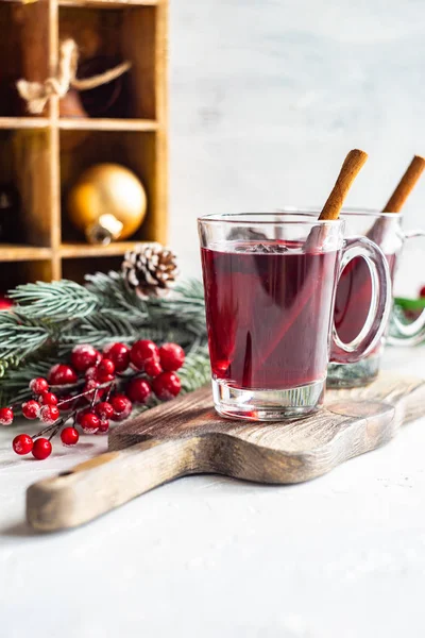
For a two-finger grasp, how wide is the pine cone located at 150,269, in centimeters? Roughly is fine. 3 cm
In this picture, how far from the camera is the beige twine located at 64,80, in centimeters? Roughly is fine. 82 cm
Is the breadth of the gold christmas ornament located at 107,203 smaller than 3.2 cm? no
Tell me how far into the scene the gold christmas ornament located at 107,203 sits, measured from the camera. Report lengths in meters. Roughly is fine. 0.87 m
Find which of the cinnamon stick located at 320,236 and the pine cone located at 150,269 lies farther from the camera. the pine cone
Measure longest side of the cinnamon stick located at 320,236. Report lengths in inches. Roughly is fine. 5 in
